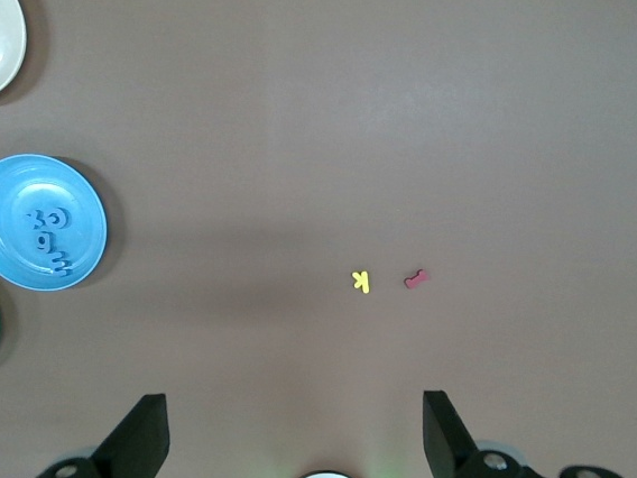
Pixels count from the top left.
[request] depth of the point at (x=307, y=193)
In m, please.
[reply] I'd say 0.627 metres.
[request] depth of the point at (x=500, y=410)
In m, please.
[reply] I'd say 0.684 metres.
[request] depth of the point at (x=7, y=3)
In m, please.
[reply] I'd say 0.585 metres.
